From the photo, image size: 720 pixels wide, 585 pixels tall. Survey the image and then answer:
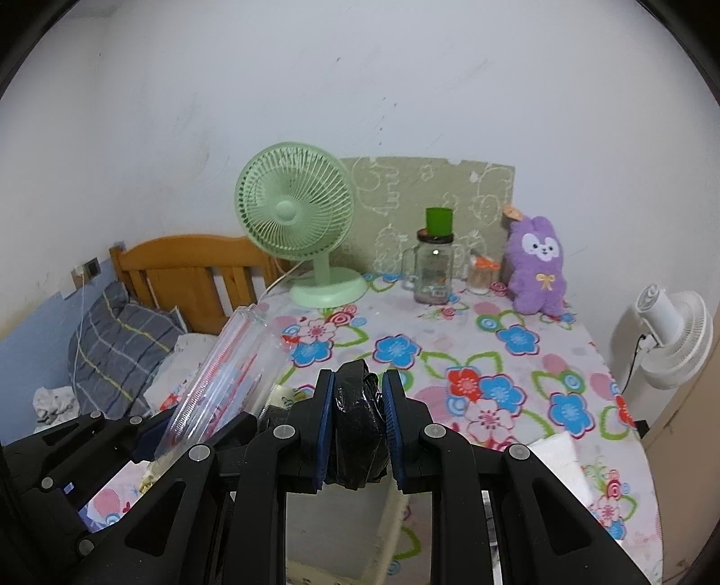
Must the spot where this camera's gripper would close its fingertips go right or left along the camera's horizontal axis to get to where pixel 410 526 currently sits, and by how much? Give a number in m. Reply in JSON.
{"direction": "right", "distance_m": 0.049}

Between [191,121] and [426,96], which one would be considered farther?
[191,121]

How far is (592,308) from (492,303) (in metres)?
0.379

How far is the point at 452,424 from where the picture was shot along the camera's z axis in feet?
0.981

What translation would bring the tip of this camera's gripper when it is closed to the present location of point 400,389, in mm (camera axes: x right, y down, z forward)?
(15, -6, -28)

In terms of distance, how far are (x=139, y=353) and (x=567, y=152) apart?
131.3 cm

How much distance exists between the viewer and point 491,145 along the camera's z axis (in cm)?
46.9

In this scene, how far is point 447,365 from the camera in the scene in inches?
15.35

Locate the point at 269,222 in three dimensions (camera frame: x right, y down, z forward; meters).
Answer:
(-0.146, -0.144, 0.432)

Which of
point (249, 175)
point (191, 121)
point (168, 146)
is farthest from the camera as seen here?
point (168, 146)

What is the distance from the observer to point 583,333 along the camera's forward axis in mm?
411

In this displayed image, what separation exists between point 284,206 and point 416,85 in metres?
0.396

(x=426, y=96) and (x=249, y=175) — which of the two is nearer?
(x=249, y=175)

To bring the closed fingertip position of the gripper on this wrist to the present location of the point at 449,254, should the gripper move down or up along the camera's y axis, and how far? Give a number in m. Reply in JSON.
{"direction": "up", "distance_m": 0.135}

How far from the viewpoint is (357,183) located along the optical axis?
1.938 feet

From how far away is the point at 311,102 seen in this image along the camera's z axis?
0.505 metres

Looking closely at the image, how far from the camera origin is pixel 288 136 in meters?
0.558

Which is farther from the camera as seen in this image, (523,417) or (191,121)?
(191,121)

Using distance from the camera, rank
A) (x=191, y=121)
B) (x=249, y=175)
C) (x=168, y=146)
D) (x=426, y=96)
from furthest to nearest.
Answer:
1. (x=168, y=146)
2. (x=191, y=121)
3. (x=426, y=96)
4. (x=249, y=175)

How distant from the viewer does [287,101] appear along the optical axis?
1.672ft

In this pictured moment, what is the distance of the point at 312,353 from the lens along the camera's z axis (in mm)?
437

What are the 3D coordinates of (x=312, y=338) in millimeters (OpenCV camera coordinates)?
(-78, 51, 471)

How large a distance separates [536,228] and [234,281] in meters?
0.815

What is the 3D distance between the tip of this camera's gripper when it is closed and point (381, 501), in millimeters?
176

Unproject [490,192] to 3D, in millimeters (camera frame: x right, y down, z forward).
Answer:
(294, -255, 525)

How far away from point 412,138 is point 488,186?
195mm

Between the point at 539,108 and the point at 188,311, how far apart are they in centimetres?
123.4
